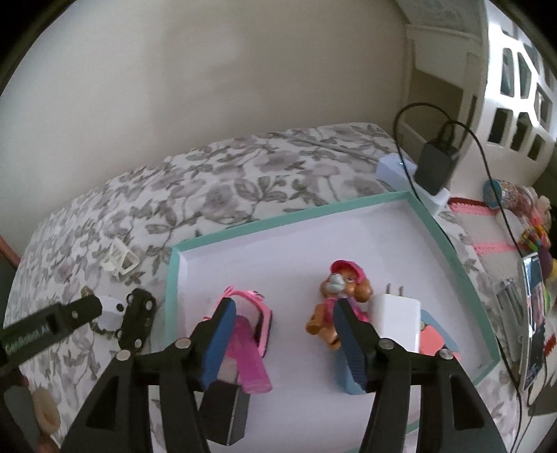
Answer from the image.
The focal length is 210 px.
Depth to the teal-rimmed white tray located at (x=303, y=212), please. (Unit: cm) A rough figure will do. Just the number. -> 22
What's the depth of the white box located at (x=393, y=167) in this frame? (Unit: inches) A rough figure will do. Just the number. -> 10
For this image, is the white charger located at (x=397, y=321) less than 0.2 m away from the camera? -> Yes
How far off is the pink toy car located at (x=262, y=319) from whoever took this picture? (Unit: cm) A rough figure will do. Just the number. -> 17
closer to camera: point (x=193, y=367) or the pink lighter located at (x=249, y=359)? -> point (x=193, y=367)
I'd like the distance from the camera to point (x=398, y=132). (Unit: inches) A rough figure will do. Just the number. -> 18
